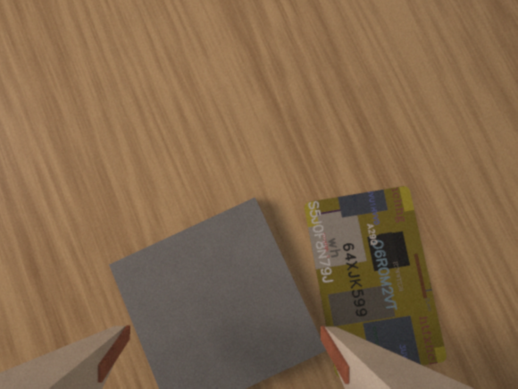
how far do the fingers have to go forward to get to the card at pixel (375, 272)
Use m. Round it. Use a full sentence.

In the gripper's forward direction, the gap from the tips to the card at pixel (375, 272) measures 0.04 m.

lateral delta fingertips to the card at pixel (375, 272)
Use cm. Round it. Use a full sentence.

The sideways correction needed to align the end effector with the card at pixel (375, 272) is 7 cm right.

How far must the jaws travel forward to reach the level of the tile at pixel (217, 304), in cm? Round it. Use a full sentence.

Looking down the gripper's axis, the fingertips are behind the tile at pixel (217, 304) by 3 cm.

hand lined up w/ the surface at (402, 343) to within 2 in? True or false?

false

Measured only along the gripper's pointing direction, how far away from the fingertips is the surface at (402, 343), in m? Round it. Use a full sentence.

Projected onto the approach axis, the distance from the fingertips to the surface at (402, 343) comes to 0.03 m.

